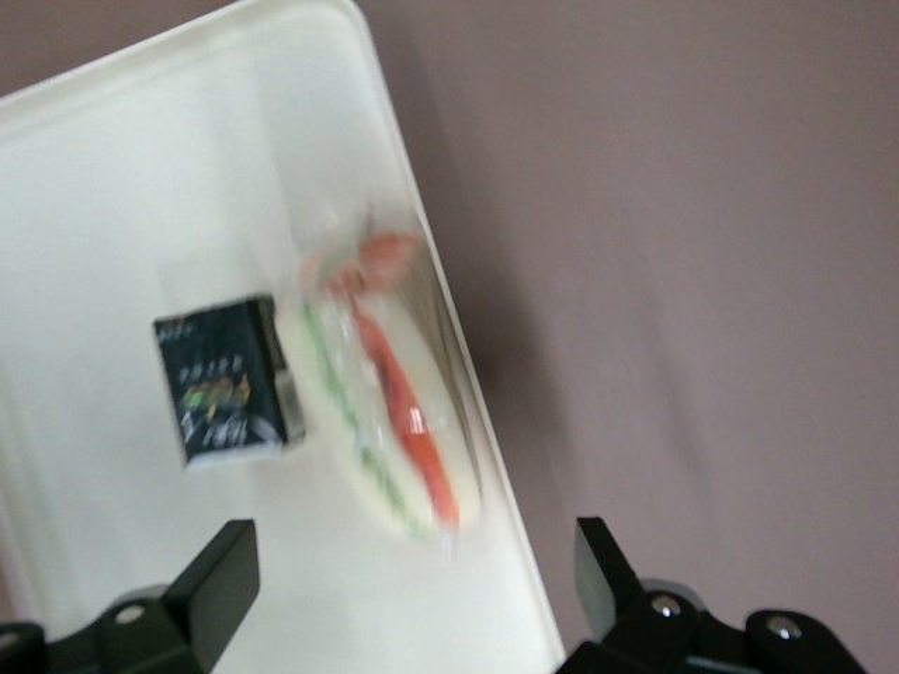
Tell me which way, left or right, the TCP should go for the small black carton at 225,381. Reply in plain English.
To grasp the small black carton at 225,381, the jaws have to slide left.
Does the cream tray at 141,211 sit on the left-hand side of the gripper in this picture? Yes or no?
Yes.
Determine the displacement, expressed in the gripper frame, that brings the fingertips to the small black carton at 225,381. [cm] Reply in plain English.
Measured from the fingertips in the gripper's own frame, the small black carton at 225,381 lies 9.8 cm to the left, 2.1 cm up and 9.8 cm forward.
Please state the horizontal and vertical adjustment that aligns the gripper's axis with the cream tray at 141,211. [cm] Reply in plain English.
The sideways and vertical offset from the gripper's axis to the cream tray at 141,211 is 15.7 cm to the left and 10.3 cm up.
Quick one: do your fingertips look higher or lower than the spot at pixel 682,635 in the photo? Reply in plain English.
In the photo, the fingertips appear higher than the spot at pixel 682,635.
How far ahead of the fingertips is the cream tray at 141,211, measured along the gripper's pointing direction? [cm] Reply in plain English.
In the pointing direction, the distance still to close between the jaws and the cream tray at 141,211 is 14.1 cm.
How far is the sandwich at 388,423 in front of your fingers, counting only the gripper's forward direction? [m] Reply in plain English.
Along the gripper's pointing direction, the sandwich at 388,423 lies ahead of the fingertips by 0.052 m.
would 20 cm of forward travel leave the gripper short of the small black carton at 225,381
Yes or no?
No.
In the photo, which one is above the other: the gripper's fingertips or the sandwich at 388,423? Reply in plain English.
The sandwich at 388,423 appears above the gripper's fingertips in the photo.
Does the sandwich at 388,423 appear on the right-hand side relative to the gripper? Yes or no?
No.
